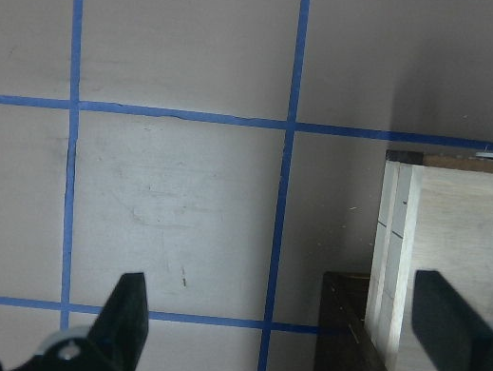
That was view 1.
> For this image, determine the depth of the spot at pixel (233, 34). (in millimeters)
Around 473 millimeters
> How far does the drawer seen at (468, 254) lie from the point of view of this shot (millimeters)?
Around 388 millimeters
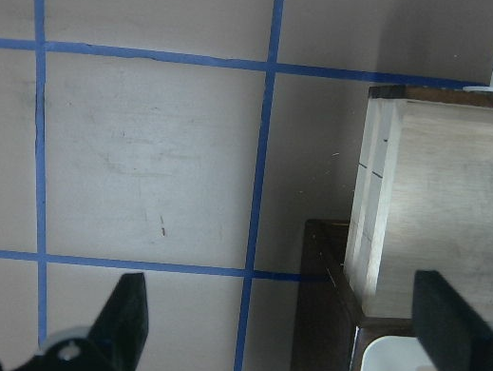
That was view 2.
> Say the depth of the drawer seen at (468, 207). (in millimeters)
Around 375 millimeters
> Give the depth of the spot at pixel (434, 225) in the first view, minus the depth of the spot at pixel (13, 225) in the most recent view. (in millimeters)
-122 millimeters
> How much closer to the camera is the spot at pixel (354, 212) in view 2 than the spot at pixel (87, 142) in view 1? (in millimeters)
117 millimeters
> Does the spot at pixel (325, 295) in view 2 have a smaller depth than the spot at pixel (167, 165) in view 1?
Yes
